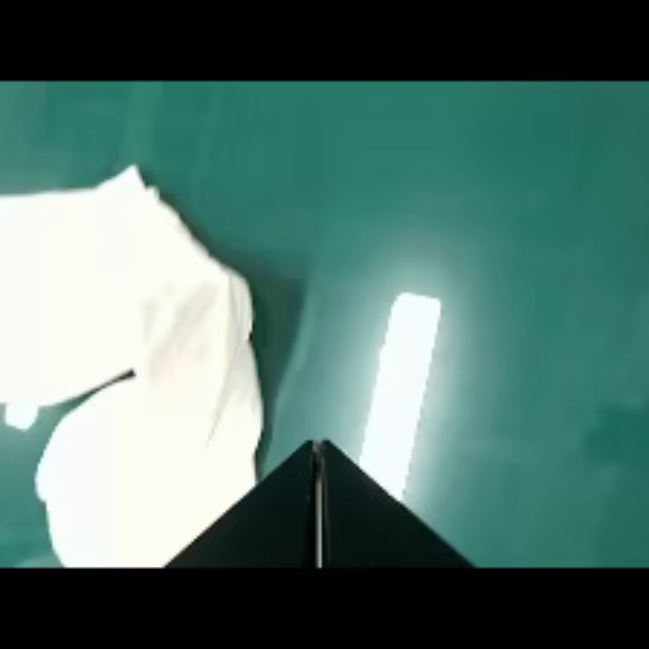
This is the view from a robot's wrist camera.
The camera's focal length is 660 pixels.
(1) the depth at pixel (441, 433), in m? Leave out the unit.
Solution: 0.468
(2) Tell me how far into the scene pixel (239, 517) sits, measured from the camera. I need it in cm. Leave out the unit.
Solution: 12.2
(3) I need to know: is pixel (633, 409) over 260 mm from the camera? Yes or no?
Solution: Yes
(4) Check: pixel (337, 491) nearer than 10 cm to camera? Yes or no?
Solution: No
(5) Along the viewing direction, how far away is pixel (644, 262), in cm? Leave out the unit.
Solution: 41.5
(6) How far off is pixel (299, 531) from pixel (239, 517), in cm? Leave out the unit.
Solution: 1.3
